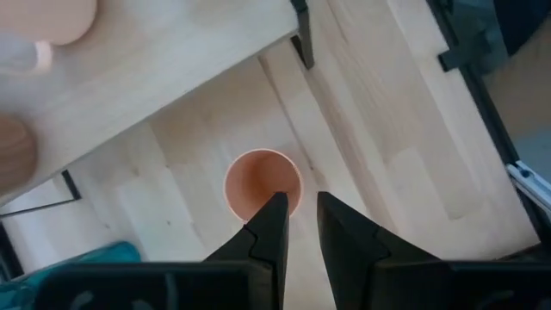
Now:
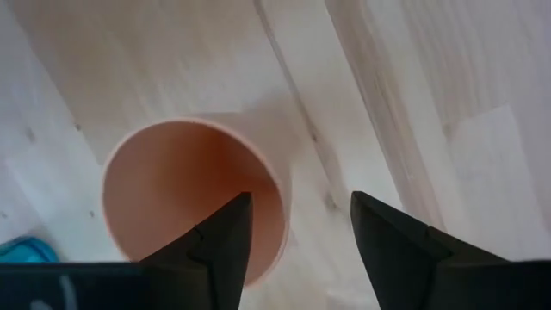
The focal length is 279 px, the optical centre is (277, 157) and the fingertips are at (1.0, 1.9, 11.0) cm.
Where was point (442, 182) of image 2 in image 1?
[387, 193]
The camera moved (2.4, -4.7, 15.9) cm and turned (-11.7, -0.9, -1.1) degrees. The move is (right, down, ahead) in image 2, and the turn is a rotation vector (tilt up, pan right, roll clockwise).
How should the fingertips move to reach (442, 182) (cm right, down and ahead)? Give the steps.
Same point in image 1: (387, 193)
Lens distortion: small
Corrected for the turn = (387, 193) rotated by (11.7, 0.9, 1.1) degrees = (391, 138)
Shift in x = 391 − 442 = -51 px
Pixels from centre = 391 − 277 = 114 px
Depth = (focal length × move right − pixels from centre × move ahead) ÷ shift = (279 × 2.4 − 114 × 15.9) ÷ (-51) = (669.6 − 1812.6) ÷ (-51) = -1143 ÷ (-51) = 22.4 cm
Right of the camera ≈ 13.4 cm
Down from the camera ≈ 2.0 cm
Offset = (right, down, depth) − fingertips = (13.4, 2.0, 22.4) − (1.0, 1.9, 11.0) = (12.4, 0.1, 11.4) cm
If I closed now, would that point be between the fingertips? no
